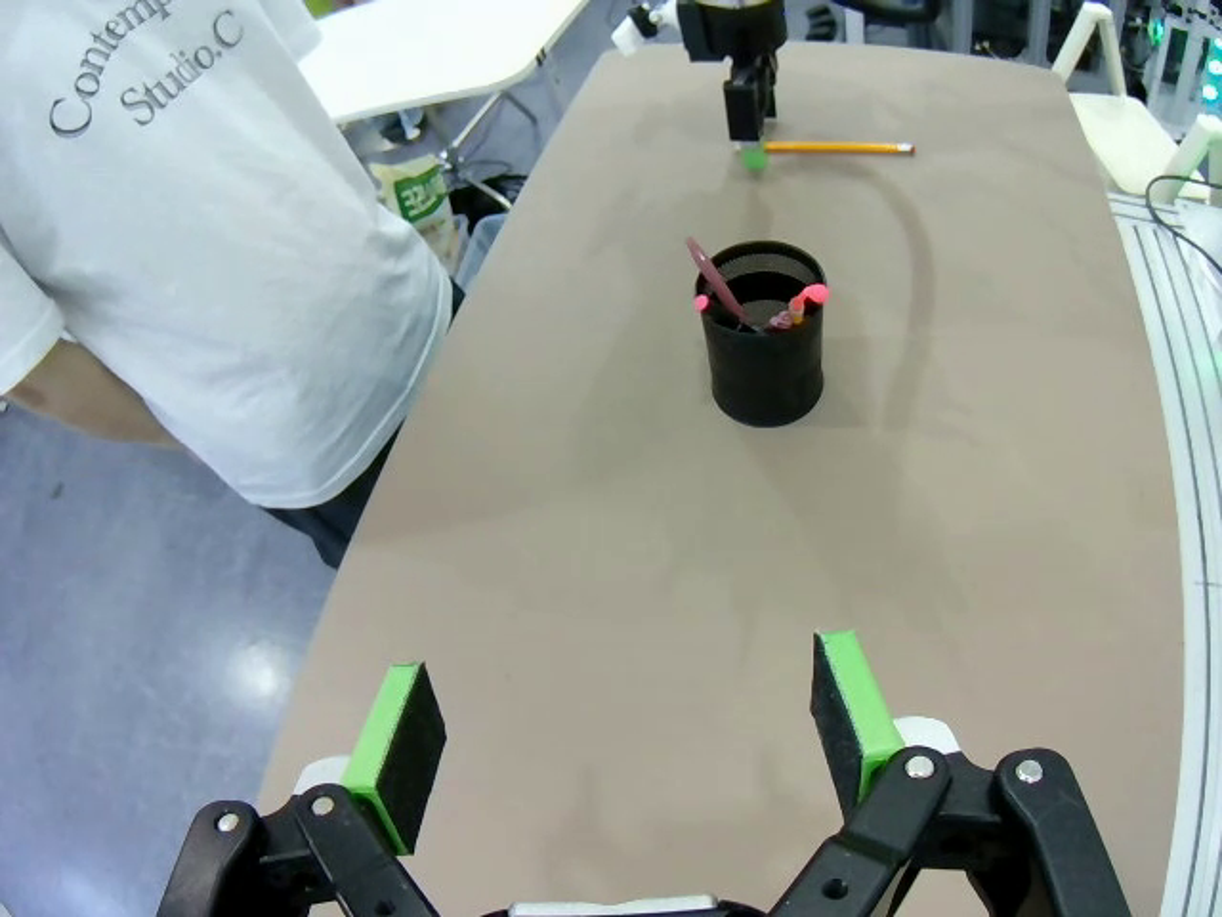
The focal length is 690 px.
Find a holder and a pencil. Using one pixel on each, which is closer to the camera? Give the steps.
Holder: at (764, 362), depth: about 42.0 cm
Pencil: at (837, 148), depth: about 61.2 cm
Comparison: 42.0 < 61.2
Closer: holder
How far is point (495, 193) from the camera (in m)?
2.017
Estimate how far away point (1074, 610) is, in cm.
36.5
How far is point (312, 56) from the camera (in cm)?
115.4
